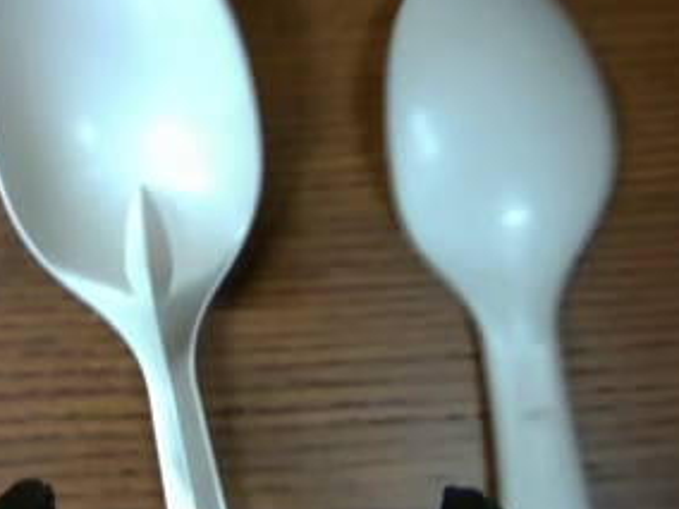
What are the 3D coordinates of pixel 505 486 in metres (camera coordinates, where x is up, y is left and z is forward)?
(-0.041, -0.029, 0.142)

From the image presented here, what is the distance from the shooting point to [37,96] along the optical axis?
99 millimetres

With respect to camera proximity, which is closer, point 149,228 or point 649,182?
point 149,228

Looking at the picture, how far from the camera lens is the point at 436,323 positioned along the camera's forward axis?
0.133m

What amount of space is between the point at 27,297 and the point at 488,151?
7.4cm

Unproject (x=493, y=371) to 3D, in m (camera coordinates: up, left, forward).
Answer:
(-0.020, -0.026, 0.136)

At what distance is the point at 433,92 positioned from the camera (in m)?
0.113

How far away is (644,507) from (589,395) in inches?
1.04

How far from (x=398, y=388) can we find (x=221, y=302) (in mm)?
34

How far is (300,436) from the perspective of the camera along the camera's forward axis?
13.3 cm

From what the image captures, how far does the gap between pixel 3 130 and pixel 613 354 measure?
0.107 m

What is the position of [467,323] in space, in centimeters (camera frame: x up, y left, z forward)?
(-1.2, -2.1, 13.5)

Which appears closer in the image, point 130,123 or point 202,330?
point 130,123

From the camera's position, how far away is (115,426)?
4.96 inches

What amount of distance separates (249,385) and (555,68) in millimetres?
69

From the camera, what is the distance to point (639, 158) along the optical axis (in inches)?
5.29

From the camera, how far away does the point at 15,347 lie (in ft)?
0.392

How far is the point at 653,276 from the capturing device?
5.51 inches

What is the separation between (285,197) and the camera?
12.3cm

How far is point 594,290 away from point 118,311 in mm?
80

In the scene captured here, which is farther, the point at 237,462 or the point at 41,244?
the point at 237,462
